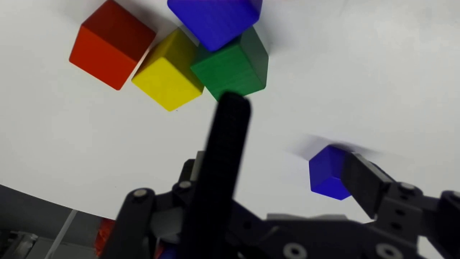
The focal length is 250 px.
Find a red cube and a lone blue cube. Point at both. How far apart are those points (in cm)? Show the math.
Red cube: at (111, 45), depth ≈ 20.7 cm
Lone blue cube: at (329, 174), depth ≈ 31.8 cm
Offset across the image ≈ 26.3 cm
Depth offset = 31.8 - 20.7 = 11.1 cm
Straight-line distance = sqrt(offset across the image^2 + depth offset^2) = sqrt(26.3^2 + 11.1^2) = 28.5 cm
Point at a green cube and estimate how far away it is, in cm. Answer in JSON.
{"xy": [234, 68], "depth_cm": 20.4}
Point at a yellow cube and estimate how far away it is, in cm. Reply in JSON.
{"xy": [169, 77], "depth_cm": 22.4}
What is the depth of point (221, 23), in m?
0.176
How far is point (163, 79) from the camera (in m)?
0.226
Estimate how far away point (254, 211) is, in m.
0.560
